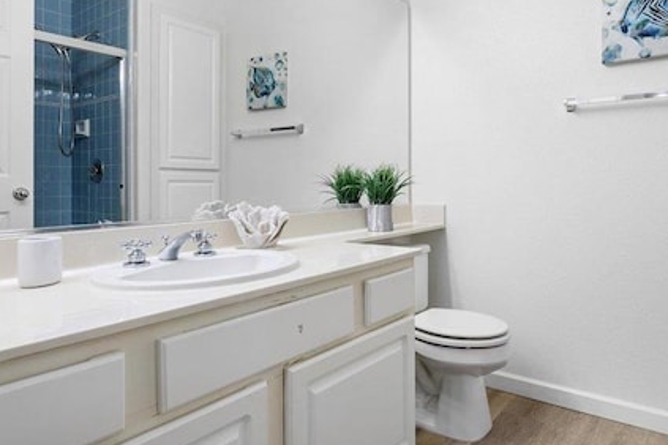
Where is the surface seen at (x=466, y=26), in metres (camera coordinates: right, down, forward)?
(0.61, -0.91, 2.27)

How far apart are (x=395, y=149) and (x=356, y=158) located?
0.89 feet

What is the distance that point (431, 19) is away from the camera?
2.39 meters

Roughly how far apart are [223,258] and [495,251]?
4.30 feet

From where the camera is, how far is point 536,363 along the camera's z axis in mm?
2218

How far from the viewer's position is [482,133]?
7.43 ft

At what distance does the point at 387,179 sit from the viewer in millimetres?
2220

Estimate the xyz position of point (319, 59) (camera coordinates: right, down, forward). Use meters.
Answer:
(-0.06, -0.68, 2.09)

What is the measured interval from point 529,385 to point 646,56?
1421 mm

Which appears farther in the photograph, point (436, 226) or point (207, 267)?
point (436, 226)

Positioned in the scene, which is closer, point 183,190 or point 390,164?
point 183,190

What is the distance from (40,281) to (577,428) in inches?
73.9

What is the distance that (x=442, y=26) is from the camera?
2.35 meters

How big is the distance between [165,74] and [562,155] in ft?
5.08

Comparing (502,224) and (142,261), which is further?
(502,224)

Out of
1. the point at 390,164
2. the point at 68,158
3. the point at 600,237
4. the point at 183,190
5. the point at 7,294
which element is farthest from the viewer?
the point at 390,164

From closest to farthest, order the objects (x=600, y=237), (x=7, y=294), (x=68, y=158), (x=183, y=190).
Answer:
(x=7, y=294)
(x=68, y=158)
(x=183, y=190)
(x=600, y=237)

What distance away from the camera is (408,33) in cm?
247

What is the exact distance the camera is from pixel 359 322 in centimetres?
141

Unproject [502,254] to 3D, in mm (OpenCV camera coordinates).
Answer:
(755, 140, 2265)

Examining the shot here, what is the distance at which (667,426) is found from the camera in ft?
6.23

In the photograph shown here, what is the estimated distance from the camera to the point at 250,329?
1107 millimetres

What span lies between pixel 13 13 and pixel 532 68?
1836 mm
